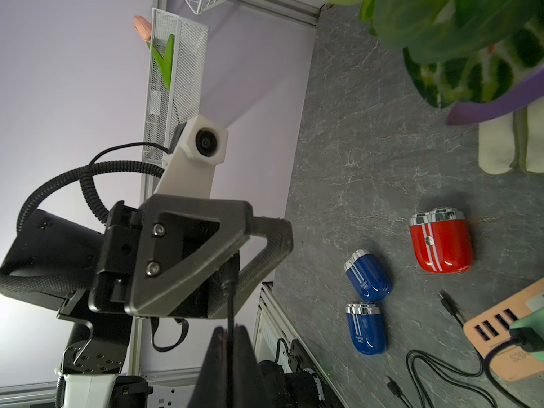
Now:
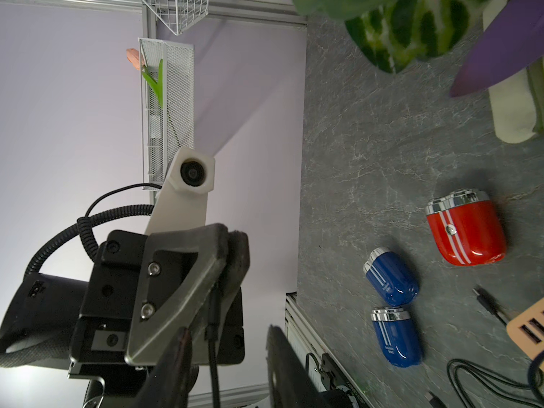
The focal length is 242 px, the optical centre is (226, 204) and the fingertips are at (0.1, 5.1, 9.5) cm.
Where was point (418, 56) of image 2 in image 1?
[462, 98]
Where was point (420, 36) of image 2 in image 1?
[468, 82]
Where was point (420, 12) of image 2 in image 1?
[472, 62]
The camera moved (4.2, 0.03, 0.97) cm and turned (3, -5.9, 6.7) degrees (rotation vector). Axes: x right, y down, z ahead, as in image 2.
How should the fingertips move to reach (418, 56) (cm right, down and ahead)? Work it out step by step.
Match in image 1: (462, 98)
Lens distortion: small
With the camera's turn undone = (462, 98) rotated by (-3, 5.9, -6.7) degrees = (494, 72)
Parallax in x = 494 - 418 = 76 px
Pixels from centre = 494 - 226 = 268 px
Depth = (focal length * move right - pixels from centre * move ahead) / parallax = (242 * 4.2 - 268 * 0.97) / 76 = (1016.4 - 259.96) / 76 = 756.44 / 76 = 10.0 cm
Right of the camera ≈ 7.9 cm
Down from the camera ≈ -5.7 cm
From the fingertips = (right, down, depth) - fingertips = (7.9, -5.7, 10.0) - (0.1, 5.1, 9.5) = (7.8, -10.8, 0.5) cm
If I closed now, would that point be between the fingertips? no
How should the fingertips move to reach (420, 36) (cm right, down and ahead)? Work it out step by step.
Match in image 1: (468, 82)
Lens distortion: small
With the camera's turn undone = (468, 82) rotated by (-3, 5.9, -6.7) degrees = (498, 54)
Parallax in x = 498 - 420 = 78 px
Pixels from centre = 498 - 226 = 272 px
Depth = (focal length * move right - pixels from centre * move ahead) / parallax = (242 * 4.2 - 272 * 0.97) / 78 = (1016.4 - 263.84) / 78 = 752.56 / 78 = 9.6 cm
Right of the camera ≈ 7.7 cm
Down from the camera ≈ -6.2 cm
From the fingertips = (right, down, depth) - fingertips = (7.7, -6.2, 9.6) - (0.1, 5.1, 9.5) = (7.6, -11.3, 0.1) cm
If I closed now, would that point be between the fingertips? no
